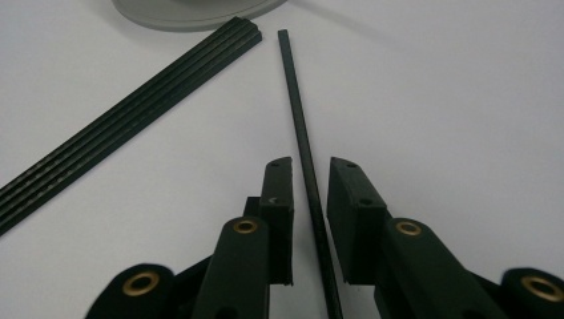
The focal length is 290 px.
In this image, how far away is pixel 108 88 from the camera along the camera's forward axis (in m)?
0.17

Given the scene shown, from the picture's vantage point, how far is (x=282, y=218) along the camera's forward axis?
0.07 metres

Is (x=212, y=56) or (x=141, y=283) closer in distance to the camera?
(x=141, y=283)

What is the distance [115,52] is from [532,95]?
0.784 ft

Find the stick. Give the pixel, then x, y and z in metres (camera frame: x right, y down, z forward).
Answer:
(303,141), at (0.011, -0.009, 0.138)

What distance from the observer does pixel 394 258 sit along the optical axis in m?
0.06

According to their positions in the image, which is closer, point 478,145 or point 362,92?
point 478,145

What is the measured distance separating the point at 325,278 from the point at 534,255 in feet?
0.26

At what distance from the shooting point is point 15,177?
143 millimetres

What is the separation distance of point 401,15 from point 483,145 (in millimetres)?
100

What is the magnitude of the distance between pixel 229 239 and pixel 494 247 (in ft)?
0.34

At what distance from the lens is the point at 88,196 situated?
0.442 ft

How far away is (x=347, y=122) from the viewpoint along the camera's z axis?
14.4 centimetres

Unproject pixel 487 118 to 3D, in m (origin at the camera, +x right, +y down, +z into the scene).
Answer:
(0.100, -0.020, 0.139)

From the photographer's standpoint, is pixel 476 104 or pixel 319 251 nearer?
pixel 319 251

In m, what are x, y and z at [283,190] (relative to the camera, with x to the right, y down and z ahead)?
(0.001, 0.008, 0.080)

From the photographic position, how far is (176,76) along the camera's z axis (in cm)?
16.2

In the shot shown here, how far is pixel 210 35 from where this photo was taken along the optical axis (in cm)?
17.5
